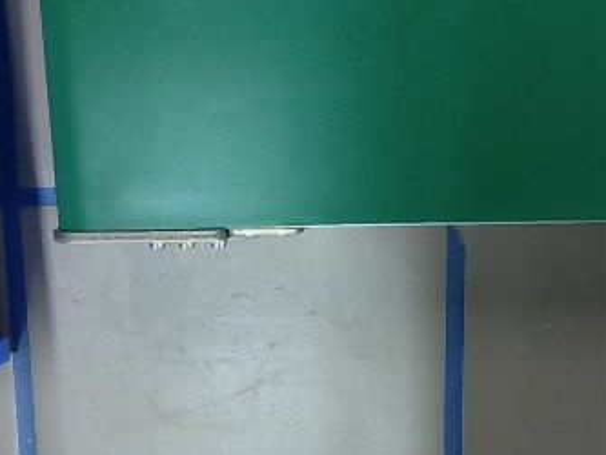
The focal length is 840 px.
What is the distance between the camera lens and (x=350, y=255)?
0.46 meters

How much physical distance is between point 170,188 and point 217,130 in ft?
0.11

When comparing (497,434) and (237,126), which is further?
(497,434)

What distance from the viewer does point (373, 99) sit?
0.38 m

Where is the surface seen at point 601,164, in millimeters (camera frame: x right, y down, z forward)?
(134, -28, 369)

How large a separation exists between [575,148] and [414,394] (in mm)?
173

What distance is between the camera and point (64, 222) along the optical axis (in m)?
0.40

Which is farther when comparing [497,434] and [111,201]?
[497,434]

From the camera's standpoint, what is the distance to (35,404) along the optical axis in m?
0.50

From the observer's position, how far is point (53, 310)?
1.594 ft

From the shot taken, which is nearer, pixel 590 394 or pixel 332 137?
pixel 332 137

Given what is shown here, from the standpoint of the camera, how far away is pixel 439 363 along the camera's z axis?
0.46 metres

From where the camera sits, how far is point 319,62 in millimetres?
379

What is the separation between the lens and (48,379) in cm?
49.2

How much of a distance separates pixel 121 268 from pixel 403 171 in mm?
180

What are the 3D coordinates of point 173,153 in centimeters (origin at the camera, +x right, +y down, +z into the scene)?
(-5.8, -3.3, 39.3)

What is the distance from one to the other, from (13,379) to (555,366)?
302 millimetres

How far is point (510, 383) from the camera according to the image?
0.46m

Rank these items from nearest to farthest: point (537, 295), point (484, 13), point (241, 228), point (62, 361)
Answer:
point (484, 13)
point (241, 228)
point (537, 295)
point (62, 361)

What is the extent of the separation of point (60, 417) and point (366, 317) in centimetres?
18.2

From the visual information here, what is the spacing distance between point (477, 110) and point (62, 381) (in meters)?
0.28

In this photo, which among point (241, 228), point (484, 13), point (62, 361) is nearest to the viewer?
point (484, 13)

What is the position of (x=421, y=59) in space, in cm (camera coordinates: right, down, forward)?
(5.3, -7.5, 37.3)
